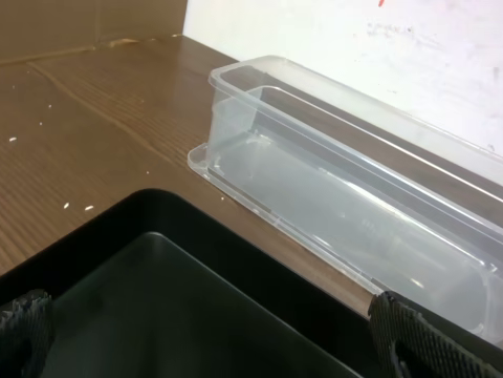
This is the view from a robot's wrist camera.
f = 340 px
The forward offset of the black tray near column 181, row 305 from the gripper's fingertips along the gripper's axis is 10.8 cm.
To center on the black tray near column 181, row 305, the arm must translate left.
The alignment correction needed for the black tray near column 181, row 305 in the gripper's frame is 2.1 cm left and 10.6 cm down.
